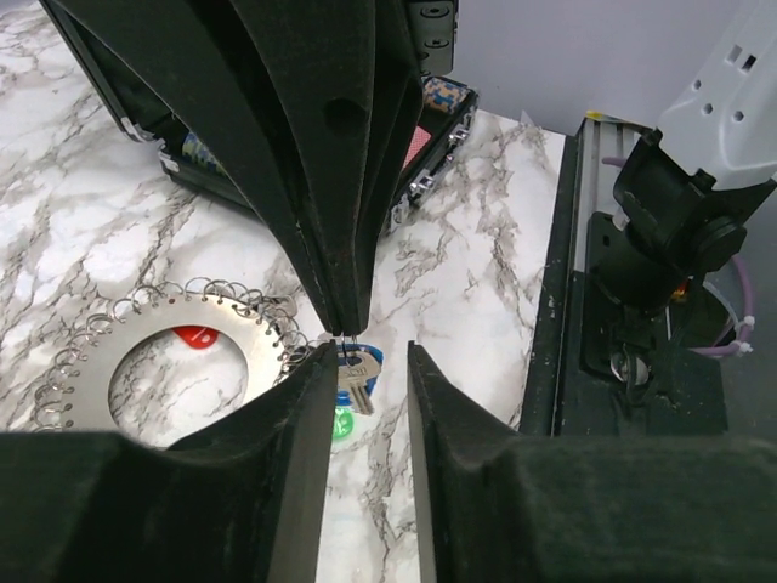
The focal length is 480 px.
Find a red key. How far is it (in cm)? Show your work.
Pixel: (198, 337)
Opposite edges: (181, 337), (216, 337)
Apparent size = 216 - 181 = 35 px
Real size ≈ 2.4 cm
Depth = focal length × real size / apparent size = 480 × 2.4 / 35 = 32.9 cm
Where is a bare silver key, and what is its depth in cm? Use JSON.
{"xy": [359, 367], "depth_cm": 16.3}
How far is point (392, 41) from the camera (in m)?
0.111
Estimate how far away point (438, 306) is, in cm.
38.9
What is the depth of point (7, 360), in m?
0.308
